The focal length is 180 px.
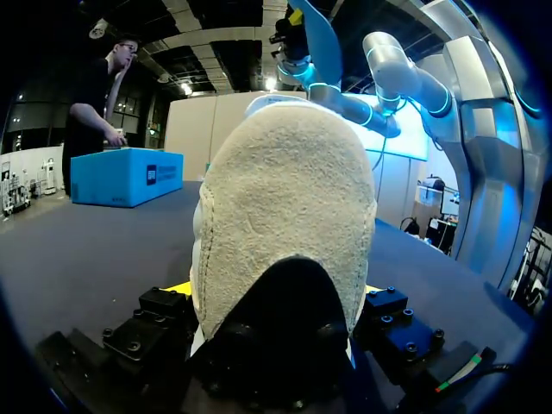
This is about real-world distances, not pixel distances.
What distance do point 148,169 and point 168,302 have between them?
0.469 meters

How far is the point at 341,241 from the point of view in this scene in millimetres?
55

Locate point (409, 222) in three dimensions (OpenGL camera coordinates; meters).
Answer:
(2.008, -0.163, -2.181)

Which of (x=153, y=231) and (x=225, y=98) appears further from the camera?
(x=225, y=98)

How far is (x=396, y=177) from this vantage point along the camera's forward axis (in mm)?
2110

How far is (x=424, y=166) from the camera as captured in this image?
2.170 m

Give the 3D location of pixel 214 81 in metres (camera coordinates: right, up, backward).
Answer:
(-1.640, 3.529, -3.847)

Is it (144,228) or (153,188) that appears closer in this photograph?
(144,228)

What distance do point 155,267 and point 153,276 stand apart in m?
0.016

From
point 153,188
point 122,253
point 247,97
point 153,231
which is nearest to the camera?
point 122,253

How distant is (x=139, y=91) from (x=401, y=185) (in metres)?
6.806

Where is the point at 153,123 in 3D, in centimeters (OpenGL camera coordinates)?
(-371.5, 267.4, -419.5)

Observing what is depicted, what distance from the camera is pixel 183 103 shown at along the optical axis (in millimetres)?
2123

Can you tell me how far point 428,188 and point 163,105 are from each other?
6.812 meters

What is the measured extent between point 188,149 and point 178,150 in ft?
0.594

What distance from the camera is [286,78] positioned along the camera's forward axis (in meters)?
0.480

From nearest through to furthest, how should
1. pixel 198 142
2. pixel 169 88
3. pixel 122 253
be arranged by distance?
1. pixel 122 253
2. pixel 198 142
3. pixel 169 88

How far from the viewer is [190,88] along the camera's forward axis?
408.7cm

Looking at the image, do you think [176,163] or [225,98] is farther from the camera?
[225,98]

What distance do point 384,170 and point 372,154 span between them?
11.54 inches

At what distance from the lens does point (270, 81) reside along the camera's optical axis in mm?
3920

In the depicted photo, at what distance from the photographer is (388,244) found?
27.3 cm

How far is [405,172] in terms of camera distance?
2.025m
